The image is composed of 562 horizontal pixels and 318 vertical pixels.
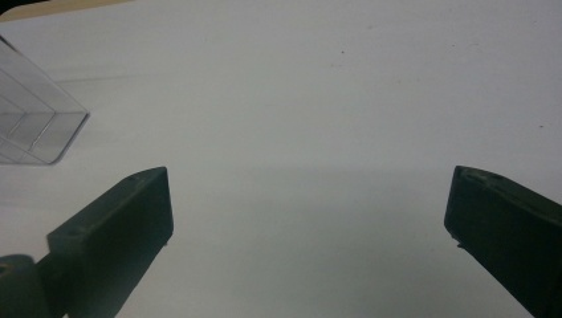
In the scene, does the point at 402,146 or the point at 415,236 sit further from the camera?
the point at 402,146

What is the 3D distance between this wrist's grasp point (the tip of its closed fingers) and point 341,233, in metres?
0.056

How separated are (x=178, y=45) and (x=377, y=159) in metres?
0.231

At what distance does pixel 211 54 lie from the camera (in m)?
0.266

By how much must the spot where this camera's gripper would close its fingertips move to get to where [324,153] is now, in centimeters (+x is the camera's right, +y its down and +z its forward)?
(1.8, -1.0, 6.8)

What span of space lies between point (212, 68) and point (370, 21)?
0.140 m

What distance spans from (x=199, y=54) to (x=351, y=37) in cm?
14.0

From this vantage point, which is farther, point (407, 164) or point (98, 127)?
point (98, 127)

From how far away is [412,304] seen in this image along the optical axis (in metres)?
0.127

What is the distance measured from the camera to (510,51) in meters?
0.188

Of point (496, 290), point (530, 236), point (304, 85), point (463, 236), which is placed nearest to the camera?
point (530, 236)

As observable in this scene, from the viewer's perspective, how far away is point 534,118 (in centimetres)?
16.0

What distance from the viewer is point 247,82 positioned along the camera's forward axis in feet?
0.766

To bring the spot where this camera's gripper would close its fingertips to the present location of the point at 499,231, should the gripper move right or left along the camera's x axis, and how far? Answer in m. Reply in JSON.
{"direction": "right", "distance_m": 0.046}

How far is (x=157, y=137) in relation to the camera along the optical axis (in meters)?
0.224

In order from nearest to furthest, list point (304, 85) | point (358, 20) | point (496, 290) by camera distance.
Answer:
point (496, 290)
point (304, 85)
point (358, 20)

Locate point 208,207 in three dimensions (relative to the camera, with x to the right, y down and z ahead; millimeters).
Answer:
(-44, 30, 179)

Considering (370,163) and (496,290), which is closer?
(496,290)

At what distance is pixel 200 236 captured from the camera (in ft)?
0.556

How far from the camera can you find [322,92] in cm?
20.8

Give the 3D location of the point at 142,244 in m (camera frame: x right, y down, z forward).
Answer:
(-0.036, 0.022, 0.074)

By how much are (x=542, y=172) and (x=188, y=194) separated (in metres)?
0.197

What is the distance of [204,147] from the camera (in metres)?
0.206

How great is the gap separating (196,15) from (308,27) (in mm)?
137

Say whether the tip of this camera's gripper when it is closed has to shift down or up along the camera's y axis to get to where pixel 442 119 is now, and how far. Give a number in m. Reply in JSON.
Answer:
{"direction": "up", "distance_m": 0.030}

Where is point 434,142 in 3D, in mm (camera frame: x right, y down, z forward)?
(89, -9, 167)

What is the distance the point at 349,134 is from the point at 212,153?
3.69 inches
